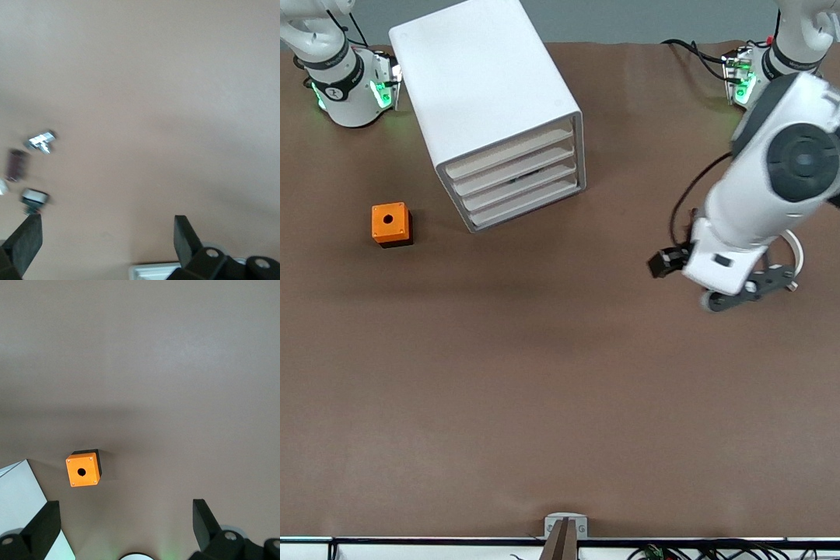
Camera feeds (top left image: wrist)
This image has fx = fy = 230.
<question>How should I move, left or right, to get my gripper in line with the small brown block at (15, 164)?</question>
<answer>Left</answer>
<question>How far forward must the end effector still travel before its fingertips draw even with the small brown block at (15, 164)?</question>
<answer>28.6 cm</answer>
